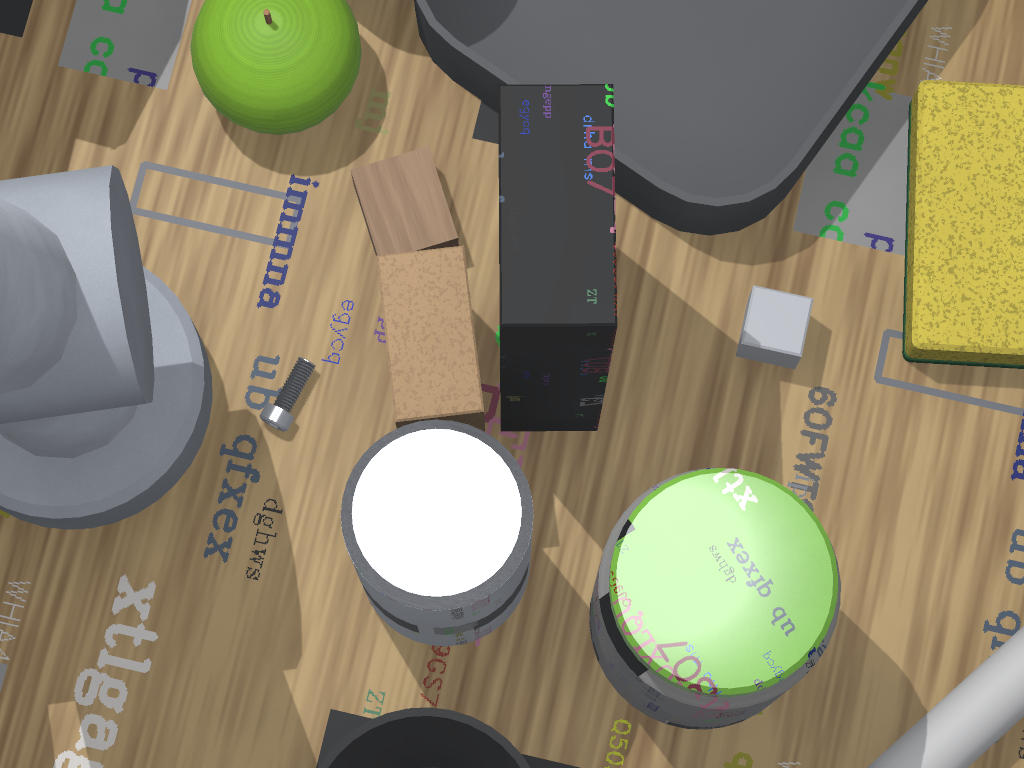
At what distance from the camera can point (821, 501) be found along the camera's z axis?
961mm

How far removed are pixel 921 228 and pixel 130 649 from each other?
34.8 cm

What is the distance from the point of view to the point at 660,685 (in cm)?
84.5

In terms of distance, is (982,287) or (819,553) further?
(982,287)

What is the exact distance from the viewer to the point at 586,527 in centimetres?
95.9

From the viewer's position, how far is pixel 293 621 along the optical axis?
95.0cm

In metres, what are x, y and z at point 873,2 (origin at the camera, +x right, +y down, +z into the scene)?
(0.148, -0.156, 1.002)

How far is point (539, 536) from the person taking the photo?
95.8 centimetres

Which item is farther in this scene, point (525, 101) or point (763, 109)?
point (763, 109)

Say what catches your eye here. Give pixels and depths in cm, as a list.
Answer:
- can (439, 531): 83.5 cm
- cube (774, 327): 95.1 cm

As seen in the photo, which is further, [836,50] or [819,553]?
[836,50]

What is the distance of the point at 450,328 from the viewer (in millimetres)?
885

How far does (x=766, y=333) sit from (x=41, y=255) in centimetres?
33.1

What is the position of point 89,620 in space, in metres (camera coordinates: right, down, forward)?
(-0.164, 0.092, 0.950)

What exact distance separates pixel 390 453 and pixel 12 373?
153mm

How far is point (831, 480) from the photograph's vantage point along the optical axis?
3.159 feet

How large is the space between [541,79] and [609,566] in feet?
0.774

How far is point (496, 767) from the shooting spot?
2.913ft
